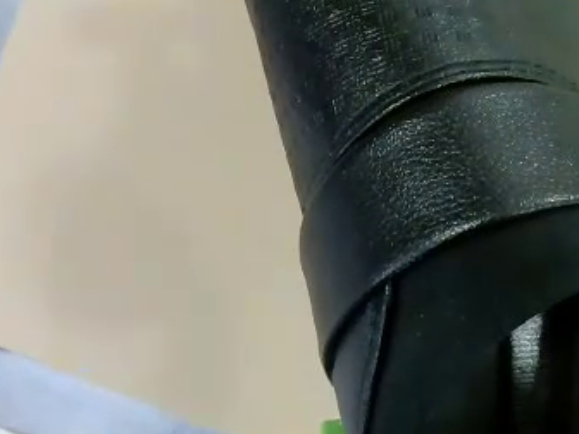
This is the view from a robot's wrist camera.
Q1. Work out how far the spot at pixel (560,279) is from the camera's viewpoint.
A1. 84 mm

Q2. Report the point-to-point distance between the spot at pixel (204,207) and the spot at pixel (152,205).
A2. 30 mm

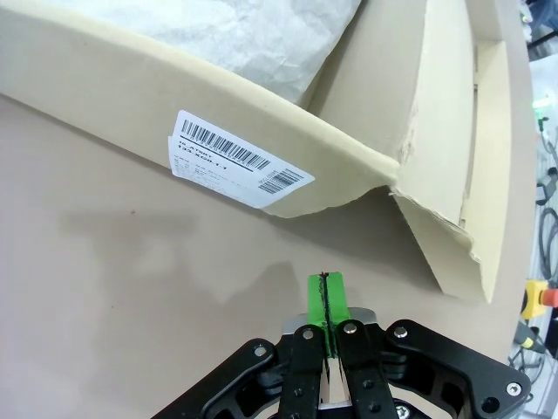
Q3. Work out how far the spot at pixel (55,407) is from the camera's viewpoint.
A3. 137 mm

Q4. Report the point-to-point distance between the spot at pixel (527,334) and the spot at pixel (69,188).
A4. 744 mm

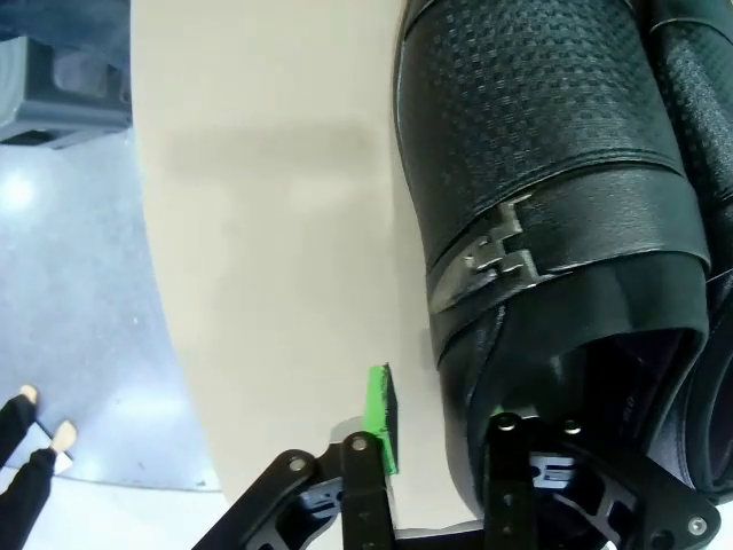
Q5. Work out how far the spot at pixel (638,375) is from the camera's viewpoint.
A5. 112 mm

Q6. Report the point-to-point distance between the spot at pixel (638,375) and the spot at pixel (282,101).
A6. 161 mm

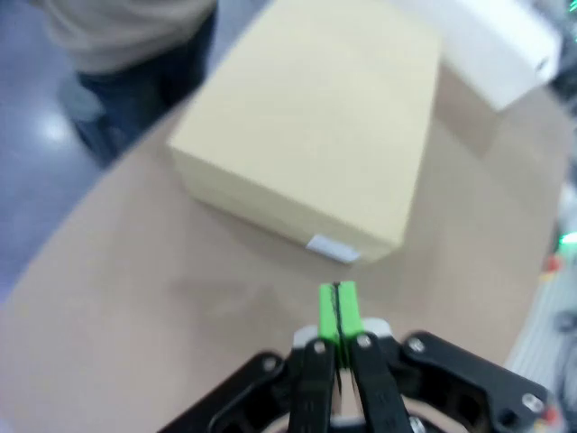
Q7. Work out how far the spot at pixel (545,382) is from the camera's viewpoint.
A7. 532 mm

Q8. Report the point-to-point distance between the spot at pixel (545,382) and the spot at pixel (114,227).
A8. 909 mm

